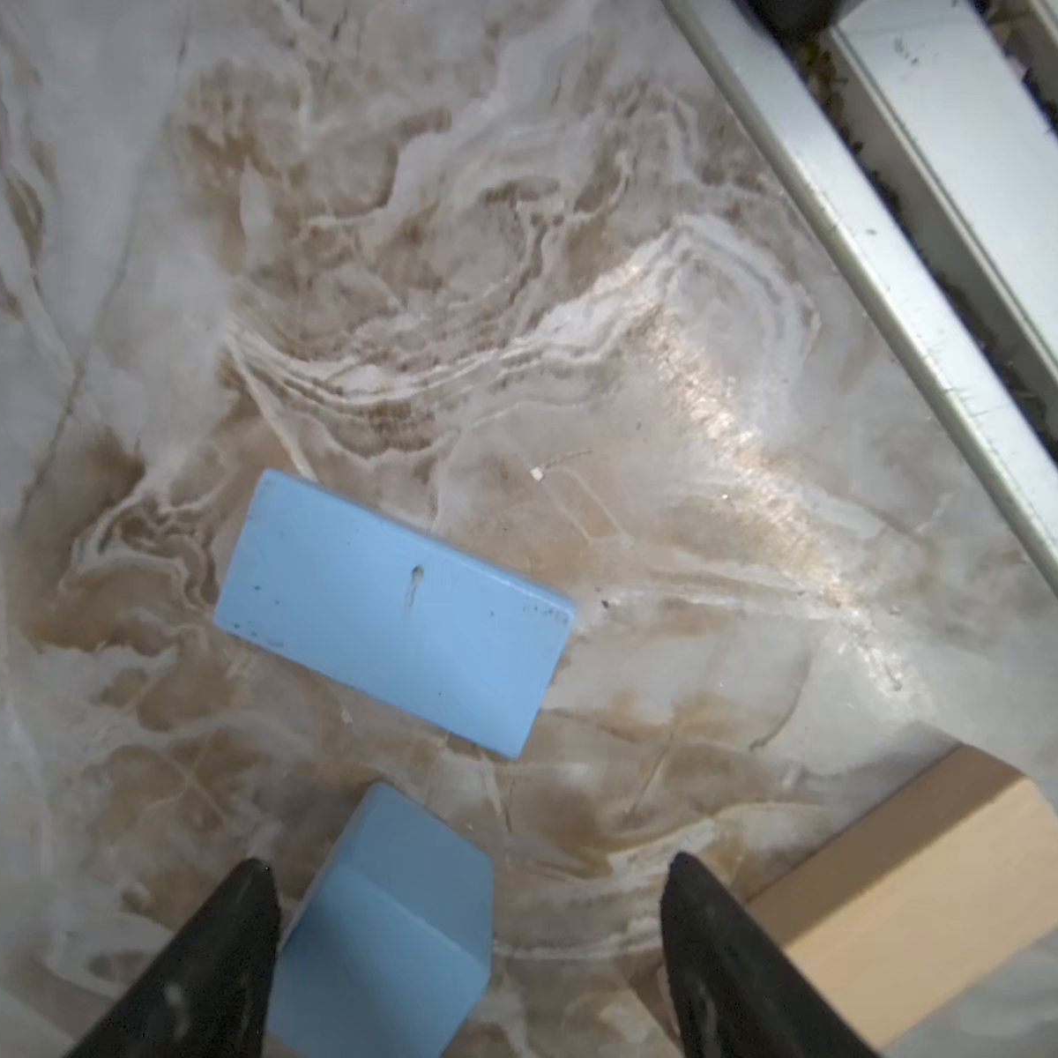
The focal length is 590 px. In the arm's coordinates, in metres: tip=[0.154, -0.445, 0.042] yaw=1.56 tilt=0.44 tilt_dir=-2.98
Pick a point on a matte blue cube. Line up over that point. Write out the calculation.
Matte blue cube: at (385, 923)
Going straight down, the gripper lands at: (482, 803)
Gap right in the picture: about -0.013 m
Gap up in the picture: about -0.005 m
Picture right, in the arm's axes = (cos(yaw), sin(yaw)) = (cos(1.56), sin(1.56)) = (0.011, 1.000)
Picture up, in the arm's axes = (-sin(yaw), cos(yaw)) = (-1.000, 0.011)
Move = gap right * picture right + gap up * picture up = -0.013 * (0.011, 1.000) + (-0.005) * (-1.000, 0.011) = (0.005, -0.013) m
Goal = tip + move = (0.154, -0.445) + (0.005, -0.013) = (0.159, -0.458) m
Length of the move = sqrt(0.005^2 + (-0.013)^2) = 0.014 m
Lined up before the move (within 0.02 m)? 0.014 < 0.02, so yes
